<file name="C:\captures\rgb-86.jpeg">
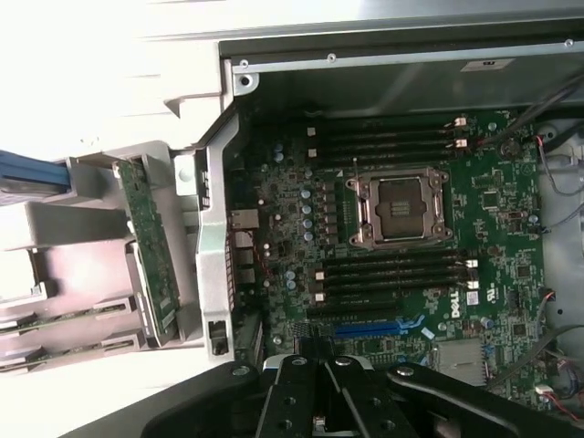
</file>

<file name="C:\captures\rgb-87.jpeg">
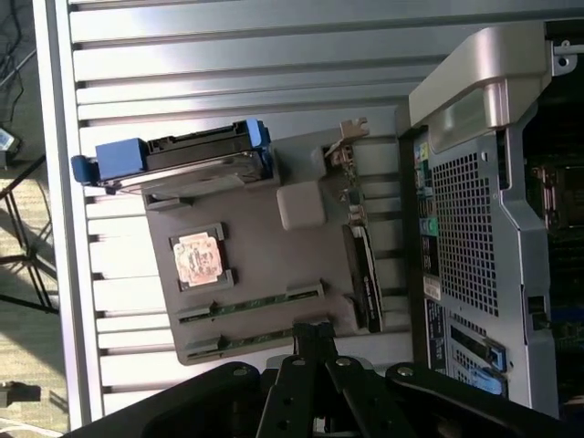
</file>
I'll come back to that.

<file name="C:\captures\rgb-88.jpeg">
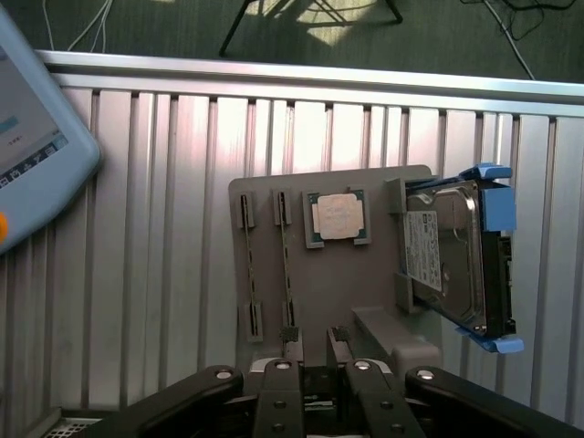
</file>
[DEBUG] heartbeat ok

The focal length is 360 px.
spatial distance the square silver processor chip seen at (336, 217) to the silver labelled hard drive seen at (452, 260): 0.125m
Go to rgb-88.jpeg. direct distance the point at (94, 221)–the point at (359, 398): 0.357m
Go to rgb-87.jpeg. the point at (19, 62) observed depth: 1.183m
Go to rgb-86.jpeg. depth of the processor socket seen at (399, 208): 0.352m
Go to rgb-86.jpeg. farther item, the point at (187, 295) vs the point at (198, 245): the point at (187, 295)
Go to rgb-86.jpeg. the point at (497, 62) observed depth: 0.242m
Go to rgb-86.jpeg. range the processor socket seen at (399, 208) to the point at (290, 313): 0.149m
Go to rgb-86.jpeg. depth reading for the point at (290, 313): 0.355m
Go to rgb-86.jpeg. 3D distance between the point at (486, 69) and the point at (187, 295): 0.325m
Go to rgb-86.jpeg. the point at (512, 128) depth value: 0.302m
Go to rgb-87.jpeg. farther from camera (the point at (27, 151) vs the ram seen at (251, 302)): the point at (27, 151)
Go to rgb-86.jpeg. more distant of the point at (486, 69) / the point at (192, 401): the point at (486, 69)
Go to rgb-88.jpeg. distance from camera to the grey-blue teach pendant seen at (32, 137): 0.333m
